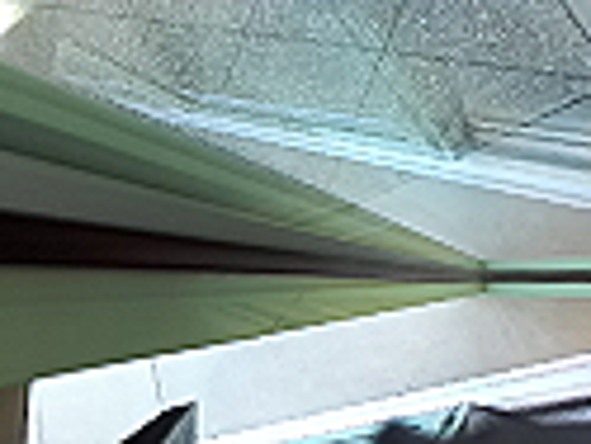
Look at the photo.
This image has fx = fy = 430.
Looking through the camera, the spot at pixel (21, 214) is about 11.2 cm away.
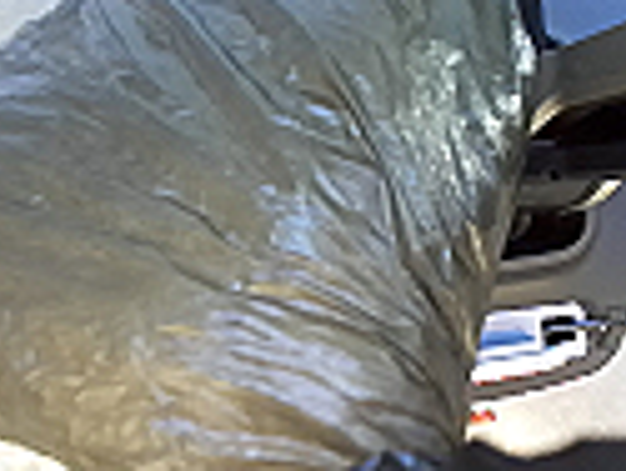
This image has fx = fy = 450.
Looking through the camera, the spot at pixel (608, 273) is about 48.5 cm away.
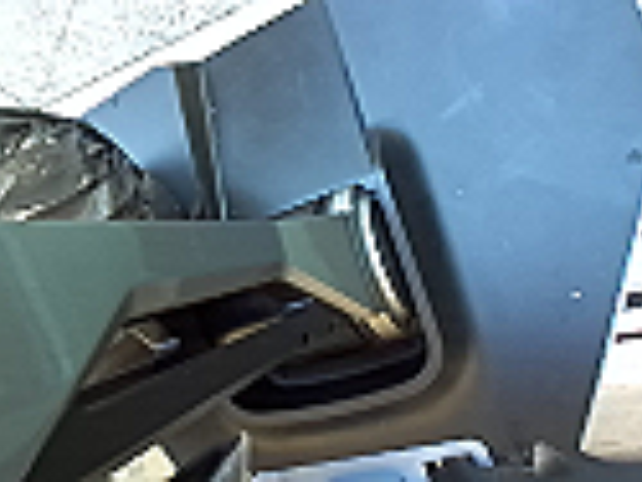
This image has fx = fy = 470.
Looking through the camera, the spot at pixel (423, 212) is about 39.4 cm away.
